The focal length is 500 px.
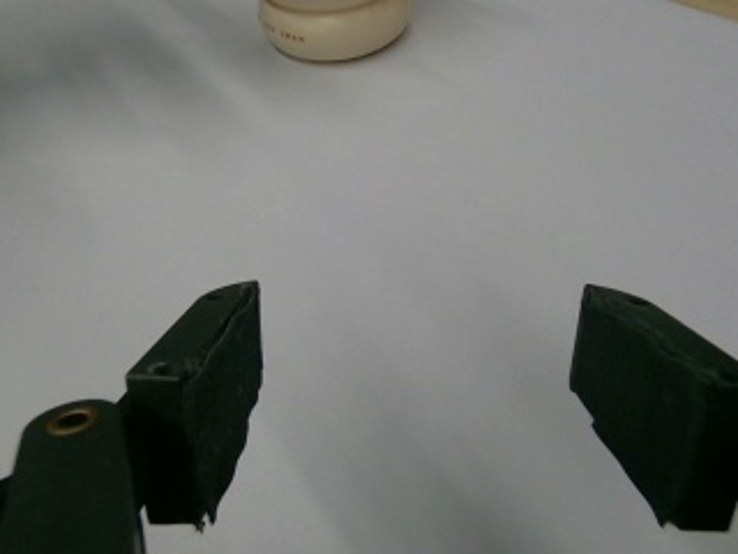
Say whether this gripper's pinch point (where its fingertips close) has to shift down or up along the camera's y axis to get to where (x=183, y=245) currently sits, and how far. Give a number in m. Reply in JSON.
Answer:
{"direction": "up", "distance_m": 0.022}

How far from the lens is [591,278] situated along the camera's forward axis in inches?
8.34

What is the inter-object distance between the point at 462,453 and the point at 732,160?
0.665 ft

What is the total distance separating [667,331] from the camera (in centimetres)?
7.8

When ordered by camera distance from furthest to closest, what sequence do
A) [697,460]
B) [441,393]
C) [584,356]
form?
[441,393] > [584,356] > [697,460]

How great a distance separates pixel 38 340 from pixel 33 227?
0.076m

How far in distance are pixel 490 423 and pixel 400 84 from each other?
215mm

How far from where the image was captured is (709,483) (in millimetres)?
70

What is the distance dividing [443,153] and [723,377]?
0.214 meters

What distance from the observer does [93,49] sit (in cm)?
36.7

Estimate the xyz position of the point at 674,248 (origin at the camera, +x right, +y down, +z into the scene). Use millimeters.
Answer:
(133, -13, 217)

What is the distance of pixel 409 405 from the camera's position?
0.607 feet

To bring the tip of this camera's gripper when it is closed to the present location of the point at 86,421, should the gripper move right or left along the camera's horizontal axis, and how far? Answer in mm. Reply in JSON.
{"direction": "left", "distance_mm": 47}

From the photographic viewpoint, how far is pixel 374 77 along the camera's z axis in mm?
314

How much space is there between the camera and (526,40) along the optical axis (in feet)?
1.071

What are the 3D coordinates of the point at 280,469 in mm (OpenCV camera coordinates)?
(-31, 67, 175)

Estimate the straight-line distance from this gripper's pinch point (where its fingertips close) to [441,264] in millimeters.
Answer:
113

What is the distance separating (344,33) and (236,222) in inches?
5.69

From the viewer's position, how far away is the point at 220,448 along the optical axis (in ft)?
0.253

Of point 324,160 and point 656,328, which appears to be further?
point 324,160

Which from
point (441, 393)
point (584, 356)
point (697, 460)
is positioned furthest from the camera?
point (441, 393)

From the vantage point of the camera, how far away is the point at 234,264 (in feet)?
0.764

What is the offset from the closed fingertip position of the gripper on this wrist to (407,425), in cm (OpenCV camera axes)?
(0.5, 4.7, 6.8)

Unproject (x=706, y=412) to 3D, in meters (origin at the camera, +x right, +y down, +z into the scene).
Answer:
(0.045, 0.018, 0.067)

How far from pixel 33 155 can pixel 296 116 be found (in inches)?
6.25

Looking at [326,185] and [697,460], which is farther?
[326,185]
